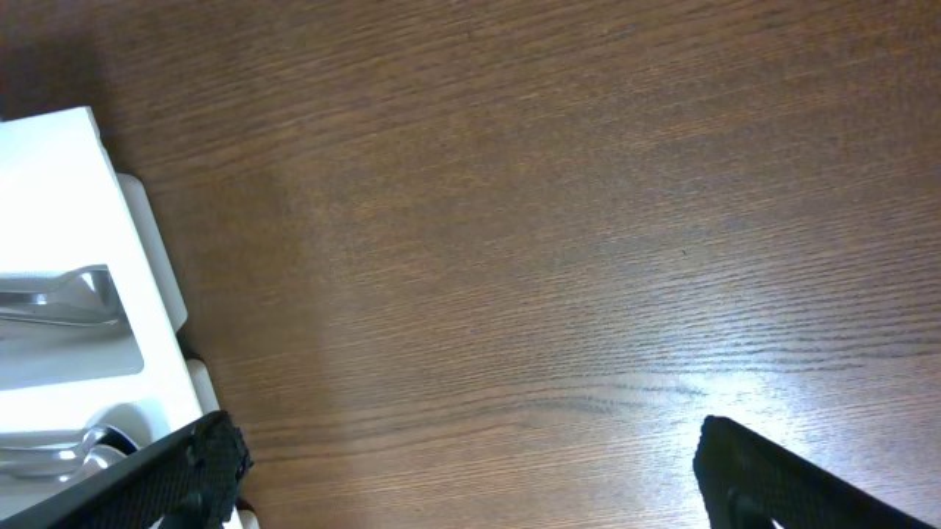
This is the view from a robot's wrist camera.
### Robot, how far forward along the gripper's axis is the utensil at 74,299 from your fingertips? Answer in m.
0.153 m

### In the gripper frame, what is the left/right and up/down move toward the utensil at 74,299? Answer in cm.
left 21.5 cm and down 5.4 cm

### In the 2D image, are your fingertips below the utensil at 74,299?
yes

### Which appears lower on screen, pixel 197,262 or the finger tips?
the finger tips

